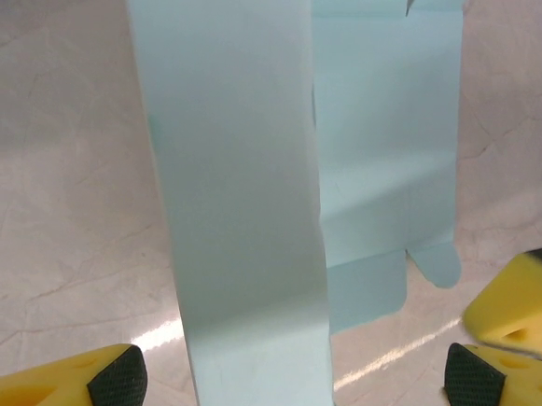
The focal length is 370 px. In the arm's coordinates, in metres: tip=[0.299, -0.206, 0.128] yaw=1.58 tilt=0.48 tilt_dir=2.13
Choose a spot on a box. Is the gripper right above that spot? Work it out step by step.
Box: pixel (233, 233)
Where the gripper would land: (284, 348)
Offset right in the image ≈ -0.013 m
Offset up in the image ≈ 0.033 m
Image right, in the arm's axes = (cos(yaw), sin(yaw)) = (cos(1.58), sin(1.58)) = (-0.009, 1.000)
Image up, in the arm's axes = (-sin(yaw), cos(yaw)) = (-1.000, -0.009)
Move = offset right * image right + offset up * image up = -0.013 * (-0.009, 1.000) + 0.033 * (-1.000, -0.009) = (-0.033, -0.013) m
Goal = tip + move = (0.299, -0.206) + (-0.033, -0.013) = (0.266, -0.219) m
Length of the move = sqrt((-0.033)^2 + (-0.013)^2) = 0.035 m
Lined up (within 0.02 m)? 0.035 >= 0.02, so no
